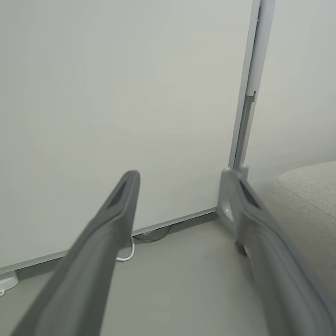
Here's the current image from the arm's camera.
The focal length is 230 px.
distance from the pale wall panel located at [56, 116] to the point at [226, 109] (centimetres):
46.1
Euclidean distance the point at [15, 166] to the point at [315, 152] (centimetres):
109.1
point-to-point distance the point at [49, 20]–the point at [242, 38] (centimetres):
47.2
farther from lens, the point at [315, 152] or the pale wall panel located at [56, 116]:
point at [315, 152]
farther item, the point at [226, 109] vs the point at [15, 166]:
point at [226, 109]
